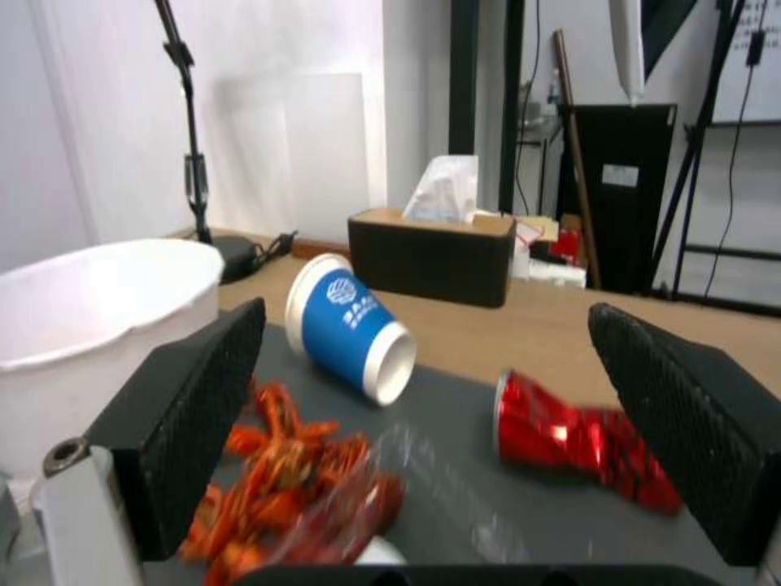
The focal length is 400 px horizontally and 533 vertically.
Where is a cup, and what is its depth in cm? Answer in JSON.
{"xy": [351, 325], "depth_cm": 36.0}
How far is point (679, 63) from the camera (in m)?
1.93
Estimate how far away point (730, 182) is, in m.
1.97
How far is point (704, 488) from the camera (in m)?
0.08
